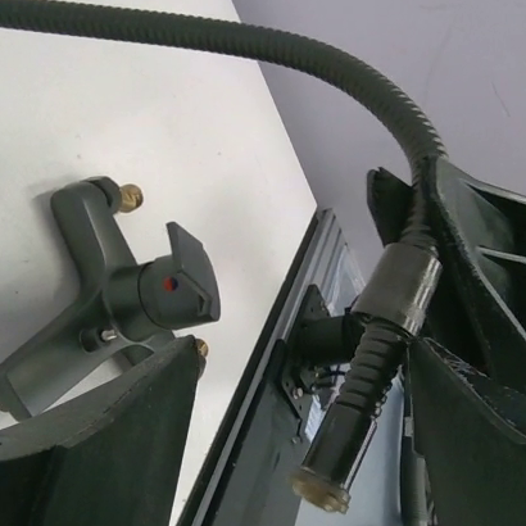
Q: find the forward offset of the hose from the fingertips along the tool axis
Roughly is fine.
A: 11cm.
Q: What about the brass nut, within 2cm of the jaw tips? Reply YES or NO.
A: NO.
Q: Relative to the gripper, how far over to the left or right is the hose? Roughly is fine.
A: Left: 6cm.
